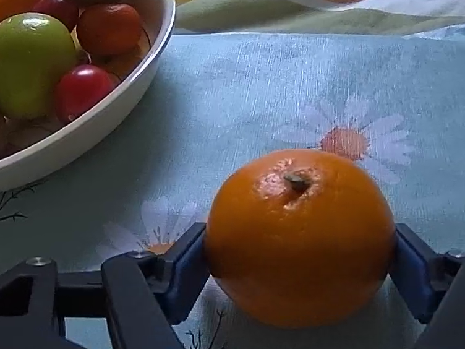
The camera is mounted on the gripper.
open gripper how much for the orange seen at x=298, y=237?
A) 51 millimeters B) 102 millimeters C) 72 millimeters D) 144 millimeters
A
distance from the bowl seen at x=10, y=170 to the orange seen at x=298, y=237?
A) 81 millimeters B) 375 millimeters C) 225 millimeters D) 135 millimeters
D
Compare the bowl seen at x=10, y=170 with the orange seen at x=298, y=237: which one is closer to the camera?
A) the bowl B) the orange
B
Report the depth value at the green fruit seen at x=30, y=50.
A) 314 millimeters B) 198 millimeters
B
